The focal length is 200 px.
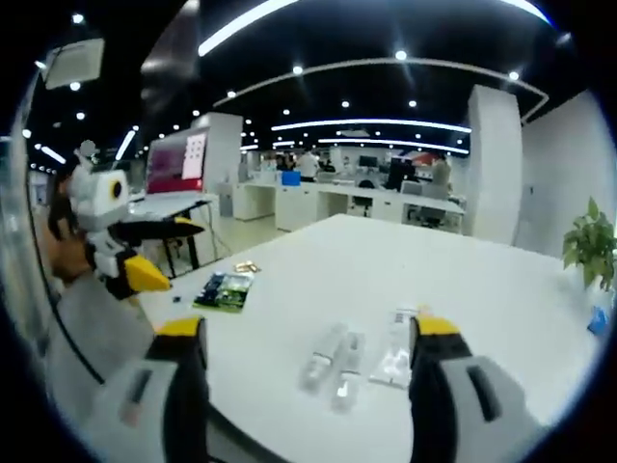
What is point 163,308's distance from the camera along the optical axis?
1.062ft

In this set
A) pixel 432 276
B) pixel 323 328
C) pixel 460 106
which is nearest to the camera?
pixel 323 328

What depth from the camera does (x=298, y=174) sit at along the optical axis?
3189 millimetres

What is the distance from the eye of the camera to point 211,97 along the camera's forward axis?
10.617 feet

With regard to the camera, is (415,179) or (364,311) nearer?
(364,311)

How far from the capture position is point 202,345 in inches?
3.13

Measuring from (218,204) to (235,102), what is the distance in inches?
127.83

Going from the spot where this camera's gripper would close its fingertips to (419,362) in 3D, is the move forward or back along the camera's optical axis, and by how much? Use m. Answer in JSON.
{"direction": "back", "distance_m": 0.066}

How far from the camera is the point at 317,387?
209 millimetres

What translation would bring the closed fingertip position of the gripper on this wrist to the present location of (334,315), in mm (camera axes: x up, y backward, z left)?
(-110, -234, -37)

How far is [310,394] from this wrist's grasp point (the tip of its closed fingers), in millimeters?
172

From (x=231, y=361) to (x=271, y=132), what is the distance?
5774 millimetres

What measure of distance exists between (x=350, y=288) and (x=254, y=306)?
221 mm

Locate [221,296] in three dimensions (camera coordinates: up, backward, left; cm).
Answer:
(-14.6, -39.7, 19.2)

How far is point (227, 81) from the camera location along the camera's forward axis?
2.690 m

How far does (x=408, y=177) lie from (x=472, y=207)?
1.517 metres

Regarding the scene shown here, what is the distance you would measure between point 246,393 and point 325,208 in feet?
9.394

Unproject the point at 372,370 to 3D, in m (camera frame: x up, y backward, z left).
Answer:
(-0.206, -0.232, -0.093)

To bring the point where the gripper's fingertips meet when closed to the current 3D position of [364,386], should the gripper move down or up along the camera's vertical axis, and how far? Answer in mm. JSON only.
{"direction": "down", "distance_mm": 157}

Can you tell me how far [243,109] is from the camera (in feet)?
13.835

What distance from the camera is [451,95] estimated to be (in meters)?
2.330

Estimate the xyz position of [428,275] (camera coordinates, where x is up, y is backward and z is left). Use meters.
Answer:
(-0.132, -0.504, -0.348)

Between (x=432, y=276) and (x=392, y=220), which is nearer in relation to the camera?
(x=432, y=276)

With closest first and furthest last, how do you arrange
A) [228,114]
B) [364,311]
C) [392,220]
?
[364,311], [392,220], [228,114]

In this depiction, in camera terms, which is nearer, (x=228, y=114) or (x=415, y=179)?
(x=415, y=179)

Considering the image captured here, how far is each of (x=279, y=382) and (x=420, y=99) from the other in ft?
14.538

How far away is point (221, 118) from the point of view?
3.818 m
